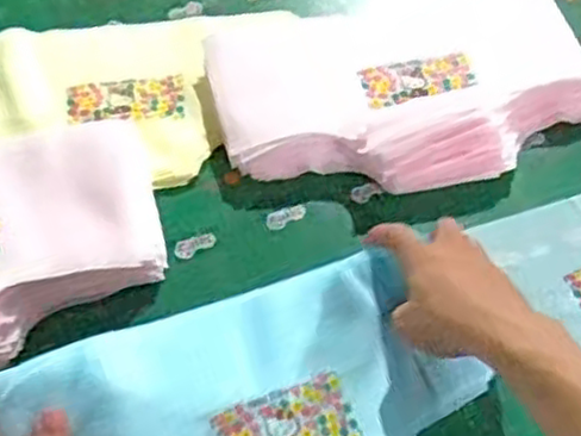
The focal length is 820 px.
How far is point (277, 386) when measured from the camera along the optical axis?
540 millimetres

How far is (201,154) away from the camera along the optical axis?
0.70 m

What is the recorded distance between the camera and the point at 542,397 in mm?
454

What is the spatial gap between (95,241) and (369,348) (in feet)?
0.72

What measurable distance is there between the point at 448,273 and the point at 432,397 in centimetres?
9.8

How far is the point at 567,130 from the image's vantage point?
2.360ft

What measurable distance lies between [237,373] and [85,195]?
20.3 centimetres

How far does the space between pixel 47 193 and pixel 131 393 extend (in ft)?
0.70

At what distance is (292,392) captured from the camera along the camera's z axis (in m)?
0.54

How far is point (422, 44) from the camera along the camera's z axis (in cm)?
74.0

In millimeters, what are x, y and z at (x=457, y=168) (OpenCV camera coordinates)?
(138, -40, 667)

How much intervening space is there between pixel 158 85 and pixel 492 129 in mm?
292

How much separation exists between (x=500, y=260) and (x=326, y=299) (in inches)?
6.63

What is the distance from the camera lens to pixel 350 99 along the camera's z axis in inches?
27.53

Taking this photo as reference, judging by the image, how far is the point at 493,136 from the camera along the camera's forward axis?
67.6 centimetres

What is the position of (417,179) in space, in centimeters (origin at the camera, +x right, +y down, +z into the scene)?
(10.5, -3.2, 67.1)

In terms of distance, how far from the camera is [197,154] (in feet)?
2.29

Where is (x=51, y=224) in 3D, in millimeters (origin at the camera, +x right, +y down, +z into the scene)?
(-176, 5, 634)
